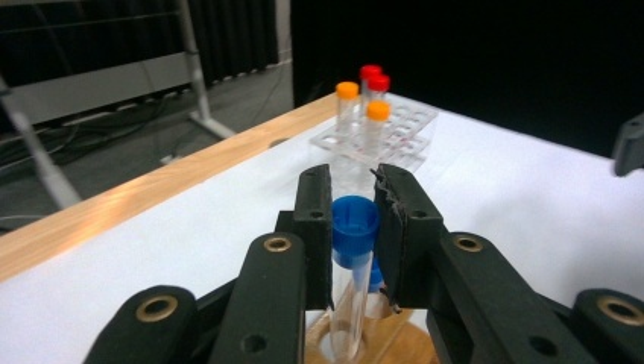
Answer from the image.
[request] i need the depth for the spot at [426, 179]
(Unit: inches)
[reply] 16.1 inches
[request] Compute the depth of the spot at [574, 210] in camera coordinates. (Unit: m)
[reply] 0.368 meters
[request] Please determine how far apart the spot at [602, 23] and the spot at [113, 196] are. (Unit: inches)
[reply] 37.5 inches
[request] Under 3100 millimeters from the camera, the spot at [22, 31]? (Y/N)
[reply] Y
